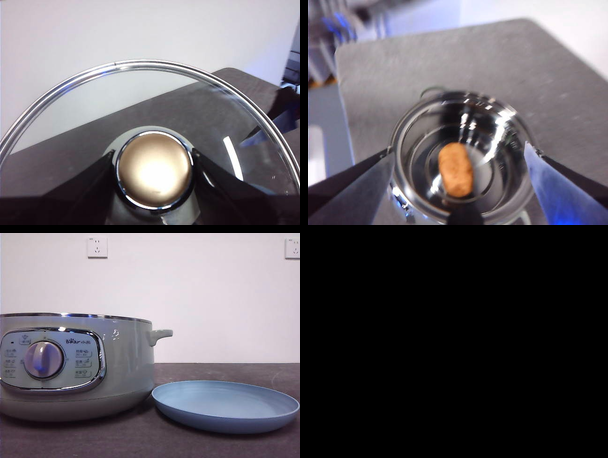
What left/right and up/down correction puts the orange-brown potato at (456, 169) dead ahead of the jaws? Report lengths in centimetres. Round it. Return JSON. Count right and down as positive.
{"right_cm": -1, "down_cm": 17}
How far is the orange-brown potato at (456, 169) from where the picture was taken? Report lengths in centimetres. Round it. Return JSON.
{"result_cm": 39}
